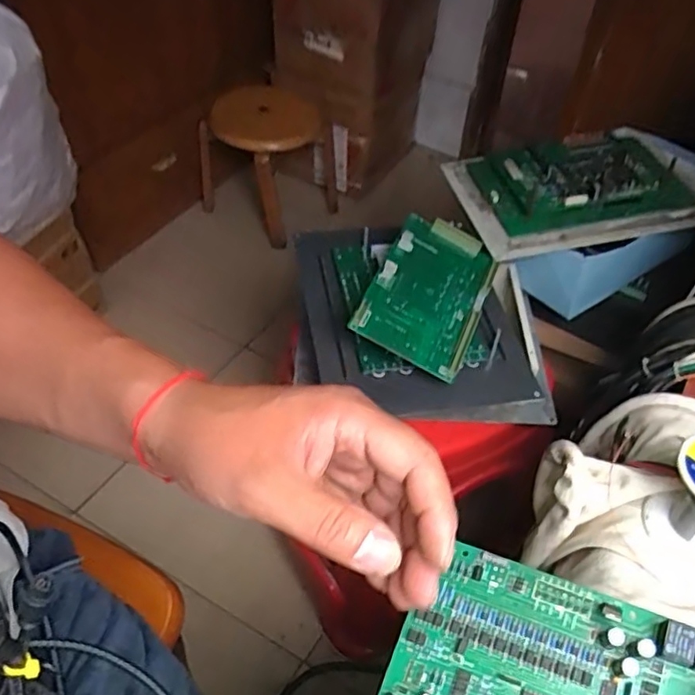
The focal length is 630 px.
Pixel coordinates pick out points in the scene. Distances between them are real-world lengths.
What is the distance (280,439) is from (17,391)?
0.541 ft

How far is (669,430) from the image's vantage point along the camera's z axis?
0.454 meters

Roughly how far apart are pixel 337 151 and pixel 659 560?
4.642 ft

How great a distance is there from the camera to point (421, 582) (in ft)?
0.837

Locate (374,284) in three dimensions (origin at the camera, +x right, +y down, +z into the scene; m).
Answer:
(0.029, -0.061, 0.664)

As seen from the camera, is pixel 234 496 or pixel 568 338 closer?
pixel 234 496

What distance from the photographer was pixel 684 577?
1.206 feet

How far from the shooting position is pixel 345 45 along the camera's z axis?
57.54 inches

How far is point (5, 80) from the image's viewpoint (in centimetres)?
88.1

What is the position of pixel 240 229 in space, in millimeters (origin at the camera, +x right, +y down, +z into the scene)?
(-275, -294, 1694)

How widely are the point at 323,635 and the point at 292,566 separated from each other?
0.129 meters

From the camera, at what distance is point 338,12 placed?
1404mm

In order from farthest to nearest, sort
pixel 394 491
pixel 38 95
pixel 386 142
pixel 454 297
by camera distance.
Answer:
pixel 386 142 → pixel 38 95 → pixel 454 297 → pixel 394 491

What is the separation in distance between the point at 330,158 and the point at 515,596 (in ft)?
4.781

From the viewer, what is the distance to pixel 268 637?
0.966 metres

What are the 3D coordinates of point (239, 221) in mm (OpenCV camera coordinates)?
(-278, -317, 1703)

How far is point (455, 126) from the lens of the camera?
6.030 feet

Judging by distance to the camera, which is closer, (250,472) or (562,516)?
(250,472)

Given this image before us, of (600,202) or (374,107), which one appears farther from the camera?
(374,107)

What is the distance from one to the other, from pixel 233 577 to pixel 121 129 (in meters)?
0.935

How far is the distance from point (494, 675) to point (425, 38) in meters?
1.403

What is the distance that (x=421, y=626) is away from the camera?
32.9 cm

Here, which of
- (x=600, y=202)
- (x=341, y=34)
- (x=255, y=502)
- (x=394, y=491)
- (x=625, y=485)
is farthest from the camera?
(x=341, y=34)
